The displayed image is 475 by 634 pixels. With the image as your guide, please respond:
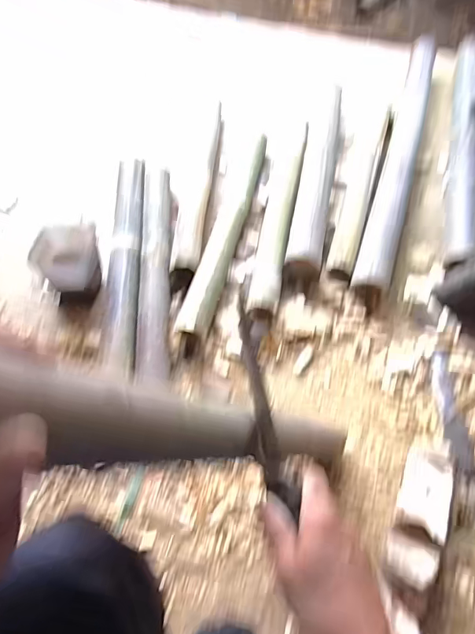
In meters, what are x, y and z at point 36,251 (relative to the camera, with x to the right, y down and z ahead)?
(-0.383, -0.125, 0.883)

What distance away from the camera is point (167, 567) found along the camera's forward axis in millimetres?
666

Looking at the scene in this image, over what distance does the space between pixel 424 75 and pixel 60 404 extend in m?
1.39

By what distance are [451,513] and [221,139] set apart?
0.97 metres

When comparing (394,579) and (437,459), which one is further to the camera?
(437,459)

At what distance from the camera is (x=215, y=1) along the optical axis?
199.5 centimetres

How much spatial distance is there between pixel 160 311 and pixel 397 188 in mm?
590

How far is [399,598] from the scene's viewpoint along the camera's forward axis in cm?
61.5

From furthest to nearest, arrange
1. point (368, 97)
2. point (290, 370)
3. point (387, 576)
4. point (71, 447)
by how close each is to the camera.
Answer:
point (368, 97)
point (290, 370)
point (387, 576)
point (71, 447)

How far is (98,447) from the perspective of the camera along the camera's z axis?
27.5cm

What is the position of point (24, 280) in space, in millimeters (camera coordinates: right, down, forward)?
(-435, -75, 946)

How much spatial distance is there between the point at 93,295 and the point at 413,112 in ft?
2.98

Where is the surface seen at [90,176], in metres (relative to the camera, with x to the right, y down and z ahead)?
(-0.347, -0.332, 1.095)

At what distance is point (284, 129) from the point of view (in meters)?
1.18

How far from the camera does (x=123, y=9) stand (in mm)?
1645

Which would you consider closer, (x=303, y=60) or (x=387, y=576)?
(x=387, y=576)

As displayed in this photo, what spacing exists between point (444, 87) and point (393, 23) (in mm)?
781

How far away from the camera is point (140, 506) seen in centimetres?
71.6

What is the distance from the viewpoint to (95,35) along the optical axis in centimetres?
150.5

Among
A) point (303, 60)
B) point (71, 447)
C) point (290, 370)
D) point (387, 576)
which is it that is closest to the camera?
point (71, 447)

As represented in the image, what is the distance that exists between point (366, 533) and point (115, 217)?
2.553 feet

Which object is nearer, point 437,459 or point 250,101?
point 437,459

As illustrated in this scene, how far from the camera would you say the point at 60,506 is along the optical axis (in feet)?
2.37
